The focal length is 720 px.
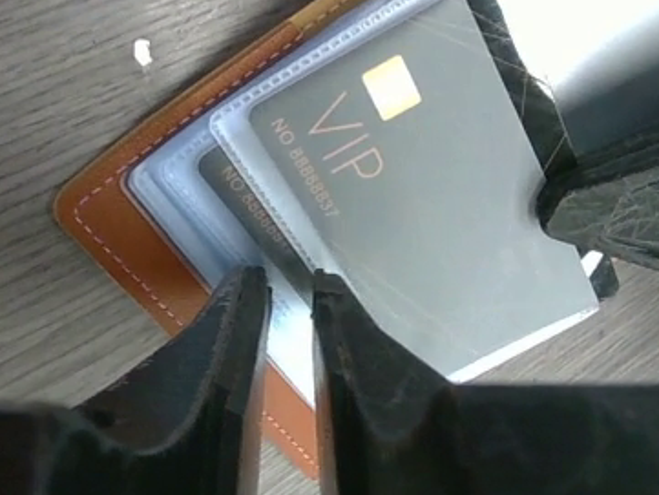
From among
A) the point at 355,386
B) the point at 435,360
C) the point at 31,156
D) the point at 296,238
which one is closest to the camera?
the point at 355,386

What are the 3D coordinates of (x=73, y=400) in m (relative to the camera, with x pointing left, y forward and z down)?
(0.053, 0.147, 0.031)

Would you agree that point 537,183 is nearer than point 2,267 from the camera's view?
No

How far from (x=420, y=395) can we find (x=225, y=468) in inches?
0.92

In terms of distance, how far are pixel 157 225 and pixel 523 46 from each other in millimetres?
80

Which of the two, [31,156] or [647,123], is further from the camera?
[647,123]

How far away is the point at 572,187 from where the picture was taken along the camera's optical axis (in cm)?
14.7

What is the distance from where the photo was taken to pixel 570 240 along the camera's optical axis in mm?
153

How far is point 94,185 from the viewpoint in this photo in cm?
13.1

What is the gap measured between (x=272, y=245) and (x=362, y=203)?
2.0 centimetres

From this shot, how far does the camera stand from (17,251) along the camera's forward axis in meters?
0.130

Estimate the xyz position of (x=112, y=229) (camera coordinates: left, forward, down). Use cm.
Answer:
(4.1, 13.5, -0.4)

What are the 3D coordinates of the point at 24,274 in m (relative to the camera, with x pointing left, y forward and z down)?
(0.057, 0.132, 0.005)

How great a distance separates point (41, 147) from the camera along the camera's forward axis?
0.125m

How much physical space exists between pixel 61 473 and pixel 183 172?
0.106 m

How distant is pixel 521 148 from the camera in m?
0.150

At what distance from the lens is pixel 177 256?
0.142 metres

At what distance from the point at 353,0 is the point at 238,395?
0.082 metres

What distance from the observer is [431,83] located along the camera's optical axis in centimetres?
13.9

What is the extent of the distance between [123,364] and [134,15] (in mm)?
71

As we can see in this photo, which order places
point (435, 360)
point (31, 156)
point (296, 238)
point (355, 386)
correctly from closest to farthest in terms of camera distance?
point (355, 386) < point (31, 156) < point (296, 238) < point (435, 360)

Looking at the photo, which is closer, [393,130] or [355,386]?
[355,386]

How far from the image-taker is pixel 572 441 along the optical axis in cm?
3.4
